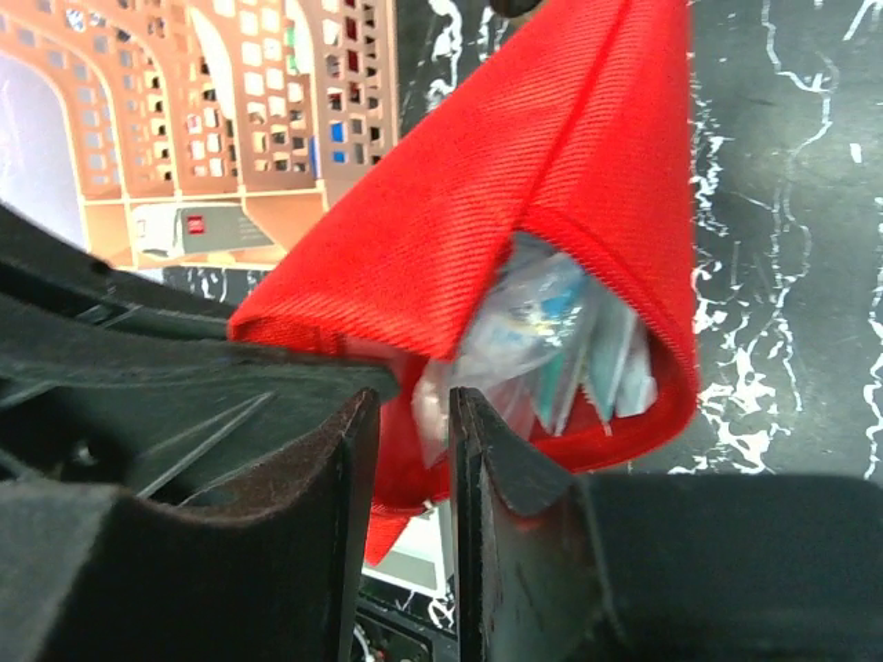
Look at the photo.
| L/R of the red fabric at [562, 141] w.r.t. gripper | right |
| tool tip to the red fabric along axis (centimetres) | 2.3 |
